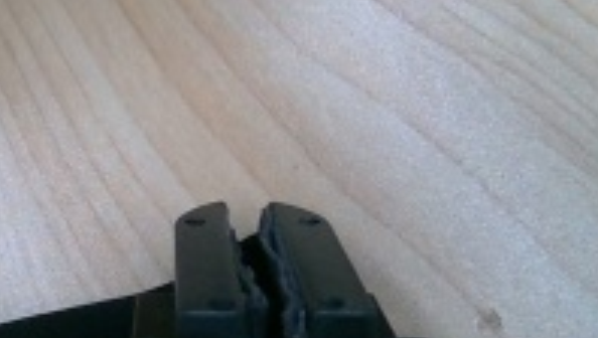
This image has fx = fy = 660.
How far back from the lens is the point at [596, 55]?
12.8 cm
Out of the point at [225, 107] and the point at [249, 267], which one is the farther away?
the point at [225, 107]
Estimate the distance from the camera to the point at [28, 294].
11.2 cm
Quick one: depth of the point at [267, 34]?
12.8 cm
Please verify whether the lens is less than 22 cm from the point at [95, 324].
yep
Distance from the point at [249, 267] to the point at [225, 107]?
4.2 cm
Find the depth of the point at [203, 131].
12.2 cm
